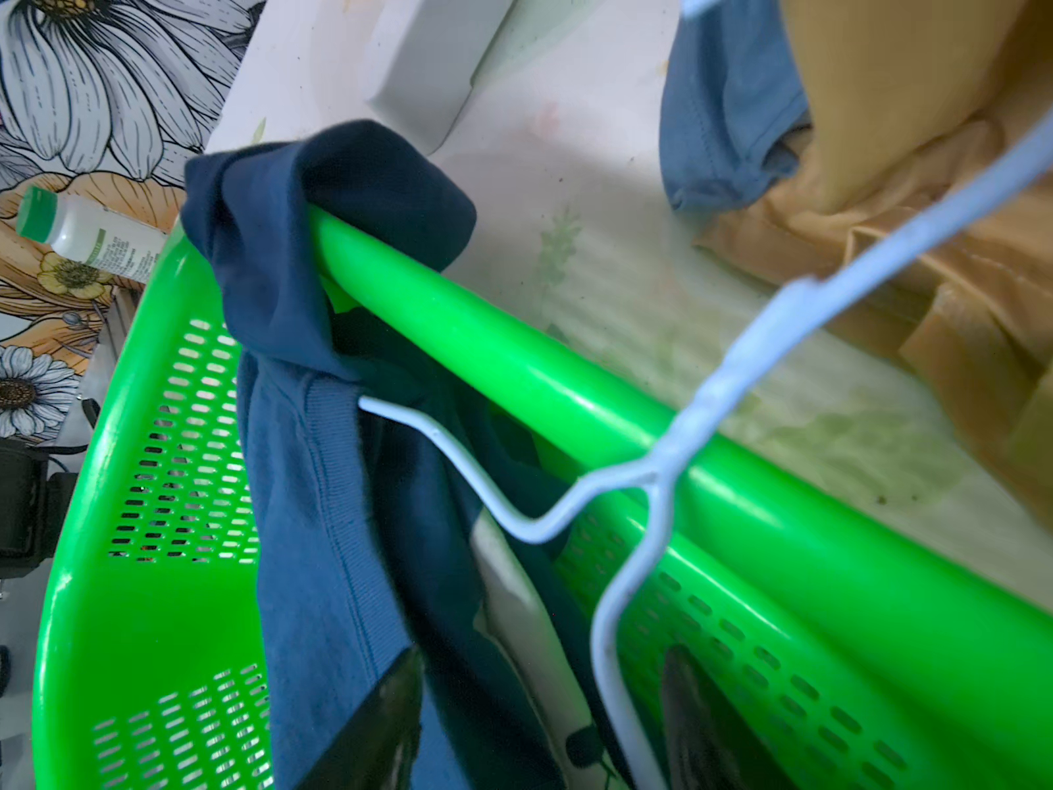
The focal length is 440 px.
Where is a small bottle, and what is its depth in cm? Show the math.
Position in the image: (89, 234)
Edge pixels: (79, 261), (99, 204)
Apparent size = sqrt((99 - 79)**2 + (261 - 204)**2) = 60 px
Actual size ~ 4.8 cm
Distance from the camera = focal length * actual size / apparent size = 440 * 4.8 / 60 = 35.2 cm
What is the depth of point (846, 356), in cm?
14.4
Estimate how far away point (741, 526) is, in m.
0.073
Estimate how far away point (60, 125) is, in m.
0.433
